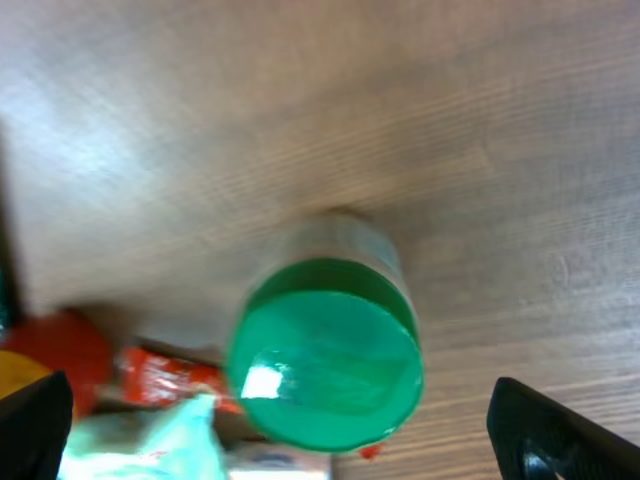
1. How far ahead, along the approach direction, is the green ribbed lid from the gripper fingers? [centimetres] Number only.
3.9
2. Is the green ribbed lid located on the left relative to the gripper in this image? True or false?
False
